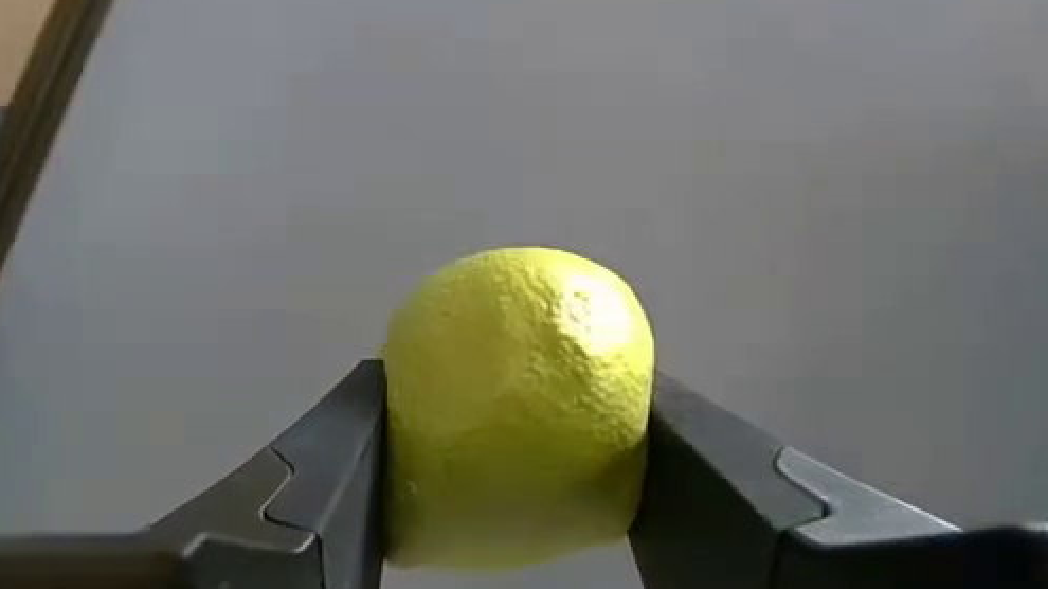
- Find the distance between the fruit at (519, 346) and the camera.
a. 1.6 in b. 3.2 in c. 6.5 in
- b
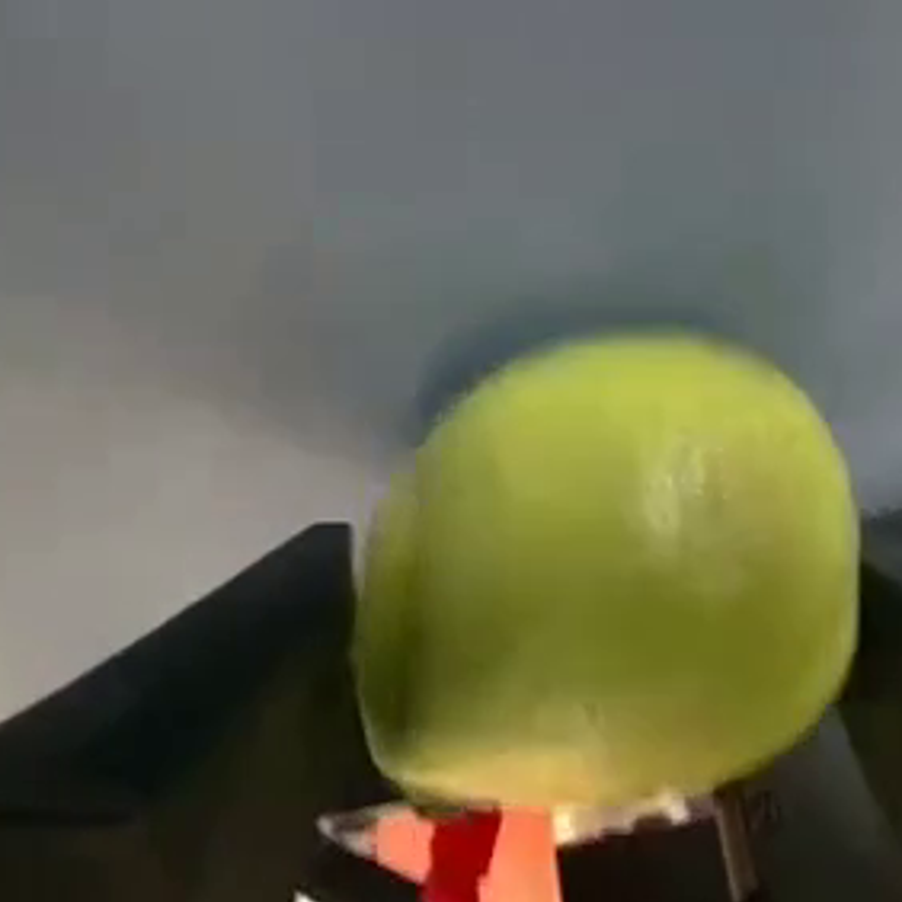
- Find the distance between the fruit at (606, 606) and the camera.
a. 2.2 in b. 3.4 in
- b
